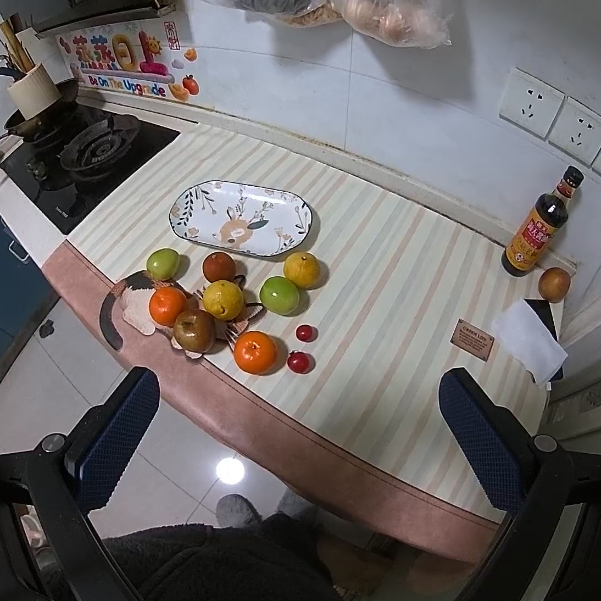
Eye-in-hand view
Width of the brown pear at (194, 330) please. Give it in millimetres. 68
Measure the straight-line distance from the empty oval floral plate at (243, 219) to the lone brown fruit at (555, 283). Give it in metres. 0.604
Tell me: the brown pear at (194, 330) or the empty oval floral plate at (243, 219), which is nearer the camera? brown pear
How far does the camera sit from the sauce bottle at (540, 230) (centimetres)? 45.5
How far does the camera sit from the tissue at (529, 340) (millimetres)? 476
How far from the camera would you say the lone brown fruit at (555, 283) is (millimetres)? 492
